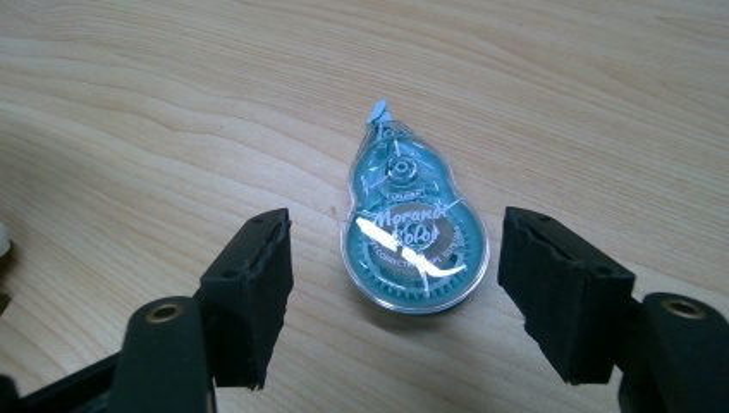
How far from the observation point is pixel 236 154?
17.3 centimetres

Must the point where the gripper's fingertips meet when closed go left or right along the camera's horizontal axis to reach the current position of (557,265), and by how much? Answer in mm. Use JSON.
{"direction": "right", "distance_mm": 30}

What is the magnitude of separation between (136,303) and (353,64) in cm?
15.2

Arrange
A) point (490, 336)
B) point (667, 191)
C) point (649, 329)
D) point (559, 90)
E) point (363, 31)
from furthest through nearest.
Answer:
point (363, 31), point (559, 90), point (667, 191), point (490, 336), point (649, 329)

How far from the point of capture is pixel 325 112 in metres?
0.184

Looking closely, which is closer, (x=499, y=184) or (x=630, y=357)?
(x=630, y=357)

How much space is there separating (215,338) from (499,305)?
0.099 metres

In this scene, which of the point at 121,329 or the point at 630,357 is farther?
the point at 121,329

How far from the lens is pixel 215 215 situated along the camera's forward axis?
15.6 cm

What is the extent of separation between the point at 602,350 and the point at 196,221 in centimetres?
14.5

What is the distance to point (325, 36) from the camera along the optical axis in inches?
8.48

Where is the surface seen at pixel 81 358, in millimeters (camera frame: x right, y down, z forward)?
(-98, 53, 129)

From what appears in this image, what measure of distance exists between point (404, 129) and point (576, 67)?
0.348ft

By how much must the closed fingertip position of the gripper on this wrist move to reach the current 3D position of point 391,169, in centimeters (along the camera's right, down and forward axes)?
(0.2, -2.1, 3.3)

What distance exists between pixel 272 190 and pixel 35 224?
0.335 feet

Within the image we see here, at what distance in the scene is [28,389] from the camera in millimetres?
124

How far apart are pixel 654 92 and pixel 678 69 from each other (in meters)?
0.023

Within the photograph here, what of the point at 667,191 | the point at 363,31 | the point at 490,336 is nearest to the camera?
the point at 490,336

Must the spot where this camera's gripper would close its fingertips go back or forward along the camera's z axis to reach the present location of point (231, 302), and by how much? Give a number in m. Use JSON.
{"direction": "back", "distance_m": 0.047}

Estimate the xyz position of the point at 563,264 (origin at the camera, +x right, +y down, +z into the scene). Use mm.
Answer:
(39, 11, 73)

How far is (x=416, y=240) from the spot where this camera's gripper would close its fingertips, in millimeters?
19

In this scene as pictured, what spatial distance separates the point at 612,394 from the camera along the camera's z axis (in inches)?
3.90

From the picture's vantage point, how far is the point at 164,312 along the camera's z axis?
0.065 meters

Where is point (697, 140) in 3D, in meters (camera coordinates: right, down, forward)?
(0.147, -0.029, 0.164)

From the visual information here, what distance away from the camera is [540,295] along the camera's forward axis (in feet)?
0.266

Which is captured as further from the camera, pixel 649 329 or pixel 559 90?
pixel 559 90

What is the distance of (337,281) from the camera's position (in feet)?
0.456
